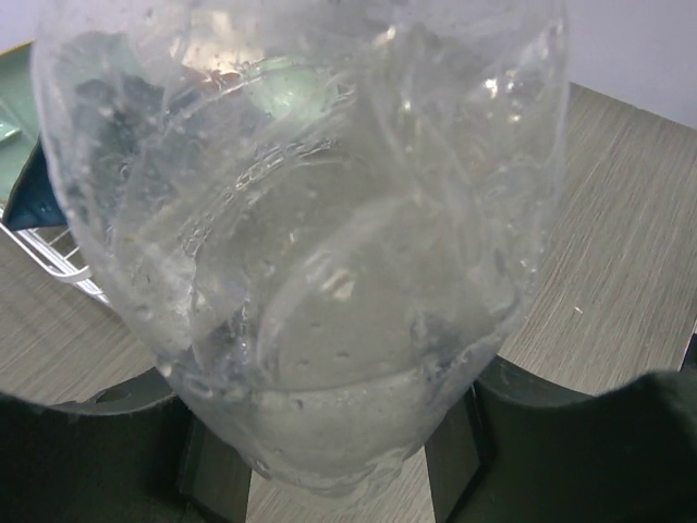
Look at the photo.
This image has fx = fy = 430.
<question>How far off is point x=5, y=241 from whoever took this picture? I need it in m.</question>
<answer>0.466</answer>
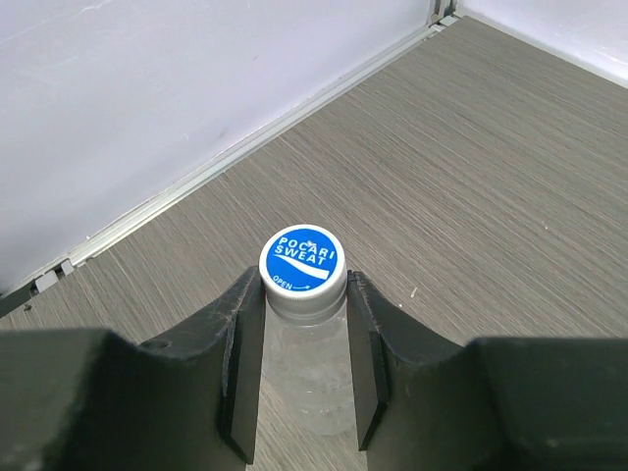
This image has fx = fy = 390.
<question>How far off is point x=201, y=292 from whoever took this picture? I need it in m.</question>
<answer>0.362</answer>
